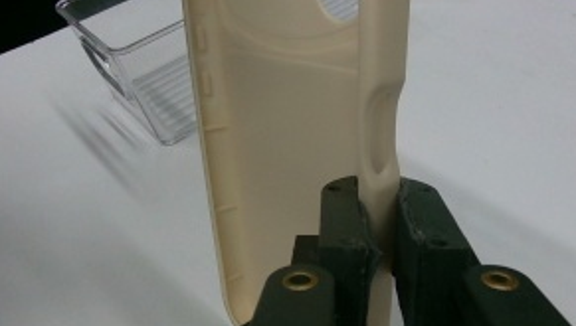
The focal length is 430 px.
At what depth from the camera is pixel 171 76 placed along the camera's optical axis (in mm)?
279

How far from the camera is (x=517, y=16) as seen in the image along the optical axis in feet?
1.111

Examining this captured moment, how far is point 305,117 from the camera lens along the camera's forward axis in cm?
11.1

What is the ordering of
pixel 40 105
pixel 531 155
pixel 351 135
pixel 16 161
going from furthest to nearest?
1. pixel 40 105
2. pixel 16 161
3. pixel 531 155
4. pixel 351 135

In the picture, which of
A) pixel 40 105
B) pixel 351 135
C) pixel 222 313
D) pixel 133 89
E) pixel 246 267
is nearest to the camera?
pixel 351 135

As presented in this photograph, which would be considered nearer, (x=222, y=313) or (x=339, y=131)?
(x=339, y=131)

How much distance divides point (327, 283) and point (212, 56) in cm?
9.1

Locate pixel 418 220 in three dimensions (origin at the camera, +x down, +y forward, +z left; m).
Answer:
(0.011, 0.080, -0.025)

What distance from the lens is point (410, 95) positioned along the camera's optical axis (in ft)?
0.959

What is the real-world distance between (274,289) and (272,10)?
0.218ft

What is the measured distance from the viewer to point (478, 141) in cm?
25.1

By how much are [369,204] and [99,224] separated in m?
0.215

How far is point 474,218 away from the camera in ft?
0.701

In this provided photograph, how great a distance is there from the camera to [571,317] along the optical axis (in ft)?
0.553

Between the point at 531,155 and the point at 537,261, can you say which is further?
the point at 531,155

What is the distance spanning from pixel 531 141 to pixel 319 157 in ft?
0.619

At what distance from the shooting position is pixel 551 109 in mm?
258

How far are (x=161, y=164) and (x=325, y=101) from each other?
20.9 cm

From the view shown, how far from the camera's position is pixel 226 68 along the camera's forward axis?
137mm

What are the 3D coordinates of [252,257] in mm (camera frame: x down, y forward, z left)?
(38, 171, 14)

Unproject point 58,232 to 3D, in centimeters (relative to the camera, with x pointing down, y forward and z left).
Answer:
(4.1, 26.4, 13.2)

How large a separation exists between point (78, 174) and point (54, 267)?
7.2cm
